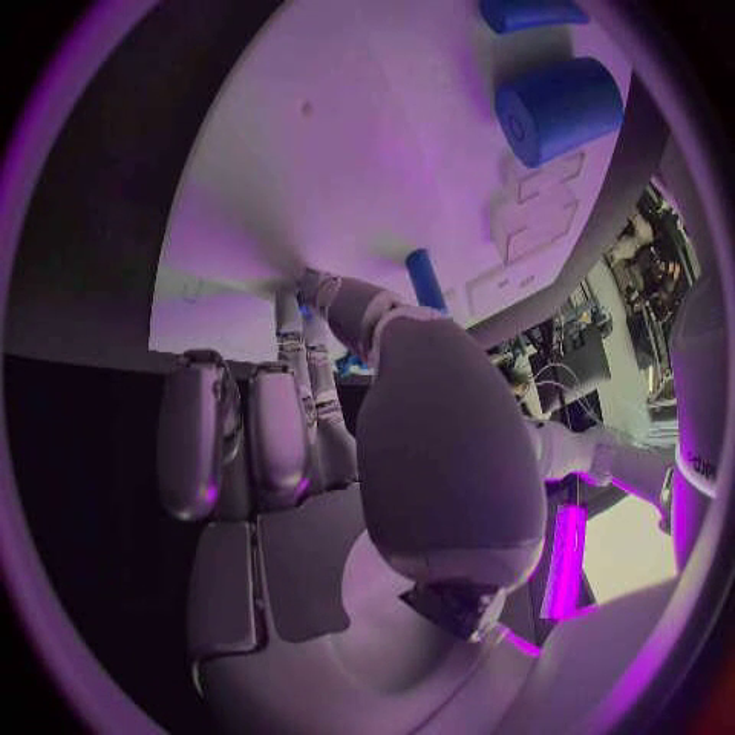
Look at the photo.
Quick one: depth of point 513,172?
The distance from the camera to point 513,172 is 0.085 m.

What's the depth of point 521,282 in this frame?
In camera coordinates, point 521,282 has a depth of 0.209 m.

Need depth of point 258,245 from the camera.
From the look of it, point 258,245 is 0.101 m from the camera.

Which of point 221,308 and point 221,228 is the camera farther from?
Of the two, point 221,308 and point 221,228, the farther is point 221,308.

What's the z-distance of point 248,274 from the camera?
Point 248,274 has a depth from the camera of 0.115 m.

Work out how far point 443,190 is from the camera's viewpoint.
Point 443,190 sits 0.098 m from the camera.

If you measured straight from point 521,282 to point 221,228 with a ruler, what would you get?
The Euclidean distance from point 521,282 to point 221,228 measures 0.305 m.

